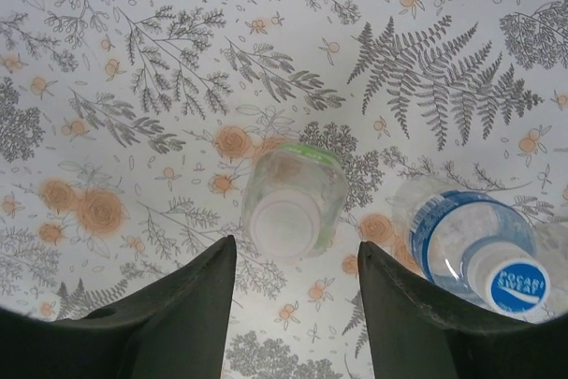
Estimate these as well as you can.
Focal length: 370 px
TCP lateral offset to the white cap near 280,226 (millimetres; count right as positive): -8
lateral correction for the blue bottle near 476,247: right
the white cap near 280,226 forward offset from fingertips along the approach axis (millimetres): 22
